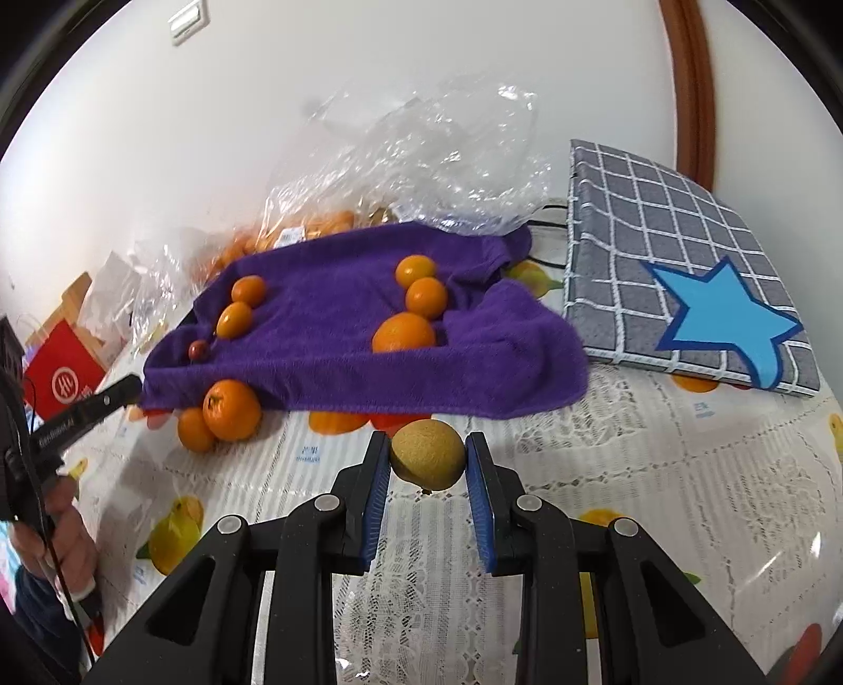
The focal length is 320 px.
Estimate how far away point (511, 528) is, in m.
0.072
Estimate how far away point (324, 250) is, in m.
0.346
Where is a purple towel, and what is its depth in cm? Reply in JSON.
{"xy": [507, 358], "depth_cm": 16.6}
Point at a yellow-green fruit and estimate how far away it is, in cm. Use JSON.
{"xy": [428, 452], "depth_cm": 10.4}
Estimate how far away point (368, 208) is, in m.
0.379
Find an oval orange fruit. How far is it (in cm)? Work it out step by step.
Pixel: (402, 331)
Edges: (374, 335), (432, 327)
Size in the image = sqrt((432 - 374)^2 + (335 - 327)^2) = 59 px
Real size ≈ 3.7 cm
Distance = focal length * real size / size in the image = 320 * 3.7 / 59 = 20.1 cm
